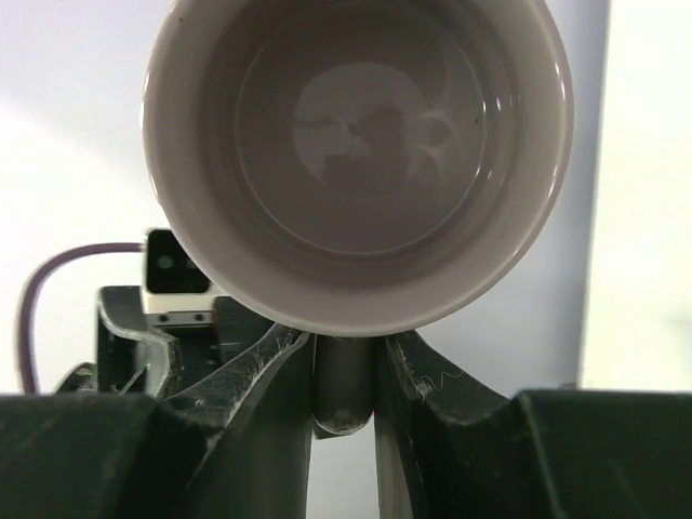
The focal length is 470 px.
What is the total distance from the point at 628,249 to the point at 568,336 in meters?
0.180

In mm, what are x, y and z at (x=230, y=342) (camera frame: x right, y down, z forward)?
(-66, 47, 269)

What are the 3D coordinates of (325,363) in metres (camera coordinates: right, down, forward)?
(-0.005, 0.028, 0.127)

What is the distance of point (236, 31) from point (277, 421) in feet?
0.304

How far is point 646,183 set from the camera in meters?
0.420

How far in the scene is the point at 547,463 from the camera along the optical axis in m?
0.031

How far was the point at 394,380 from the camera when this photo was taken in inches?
3.70

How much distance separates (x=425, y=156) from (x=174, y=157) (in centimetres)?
6.8

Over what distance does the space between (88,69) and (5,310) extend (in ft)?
1.129

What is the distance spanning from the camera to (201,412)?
6.8 centimetres

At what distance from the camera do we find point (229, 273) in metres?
0.105

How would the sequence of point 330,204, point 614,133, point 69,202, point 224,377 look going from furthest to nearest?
point 69,202 > point 614,133 > point 330,204 > point 224,377

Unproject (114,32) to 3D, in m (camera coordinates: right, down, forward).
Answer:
(-0.281, -0.275, 0.568)

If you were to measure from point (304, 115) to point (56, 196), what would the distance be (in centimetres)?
59.3

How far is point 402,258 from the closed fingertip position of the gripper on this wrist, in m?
0.030

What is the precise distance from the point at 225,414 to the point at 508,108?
0.097 meters

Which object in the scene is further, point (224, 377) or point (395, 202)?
point (395, 202)

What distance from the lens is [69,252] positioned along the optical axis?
24.24 inches

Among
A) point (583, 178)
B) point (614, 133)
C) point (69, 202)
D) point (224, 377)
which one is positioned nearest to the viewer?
point (224, 377)

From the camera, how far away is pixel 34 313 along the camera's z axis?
2.086 feet

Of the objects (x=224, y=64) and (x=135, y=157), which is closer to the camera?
(x=224, y=64)

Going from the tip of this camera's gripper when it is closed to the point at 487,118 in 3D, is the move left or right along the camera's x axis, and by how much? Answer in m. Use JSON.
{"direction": "right", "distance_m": 0.038}

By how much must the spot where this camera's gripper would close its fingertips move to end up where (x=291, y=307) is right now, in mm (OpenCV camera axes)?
(-12, -7, -44)

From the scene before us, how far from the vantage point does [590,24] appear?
0.524m

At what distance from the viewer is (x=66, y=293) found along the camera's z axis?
624 millimetres

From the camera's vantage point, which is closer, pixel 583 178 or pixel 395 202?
pixel 395 202

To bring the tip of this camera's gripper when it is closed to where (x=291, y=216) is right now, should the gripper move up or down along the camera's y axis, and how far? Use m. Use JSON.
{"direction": "up", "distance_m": 0.031}
